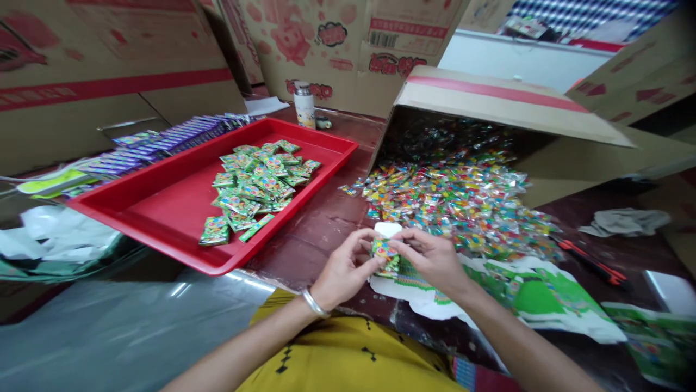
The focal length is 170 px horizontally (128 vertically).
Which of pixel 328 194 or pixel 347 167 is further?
pixel 347 167

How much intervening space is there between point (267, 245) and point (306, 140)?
0.46 metres

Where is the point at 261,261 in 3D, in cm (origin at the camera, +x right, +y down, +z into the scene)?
(-18.7, 18.5, 35.4)

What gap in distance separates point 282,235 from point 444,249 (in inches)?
12.94

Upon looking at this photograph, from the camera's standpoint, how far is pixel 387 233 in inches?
11.28

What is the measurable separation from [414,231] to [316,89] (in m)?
0.96

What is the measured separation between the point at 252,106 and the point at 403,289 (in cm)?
108.9

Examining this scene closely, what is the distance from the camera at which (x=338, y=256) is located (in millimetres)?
250

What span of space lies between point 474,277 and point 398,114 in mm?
671

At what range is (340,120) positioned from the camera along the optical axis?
2.779ft

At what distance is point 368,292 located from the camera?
1.094ft

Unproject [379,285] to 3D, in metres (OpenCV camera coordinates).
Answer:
(0.055, 0.238, 0.339)

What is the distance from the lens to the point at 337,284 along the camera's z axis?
0.739 ft

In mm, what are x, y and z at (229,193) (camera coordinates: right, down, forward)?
(-267, -3, 372)

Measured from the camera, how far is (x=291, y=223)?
417 mm

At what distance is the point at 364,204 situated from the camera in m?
0.48

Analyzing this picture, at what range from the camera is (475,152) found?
1.670 ft

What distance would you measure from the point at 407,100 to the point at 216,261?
53.0 cm

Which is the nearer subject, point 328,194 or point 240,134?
point 328,194

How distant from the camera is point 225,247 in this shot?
0.37m
